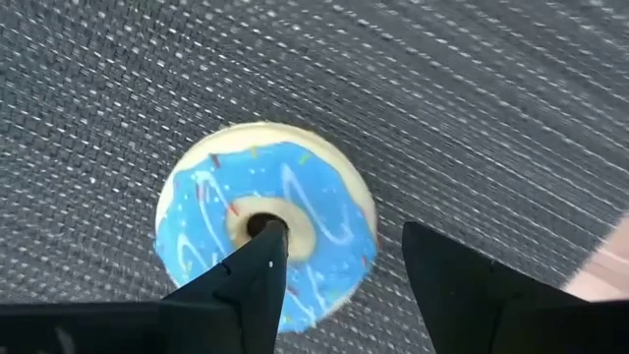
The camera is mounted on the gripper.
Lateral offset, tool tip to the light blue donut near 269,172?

0.026 meters left.

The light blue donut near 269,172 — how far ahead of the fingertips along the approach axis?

0.009 meters.

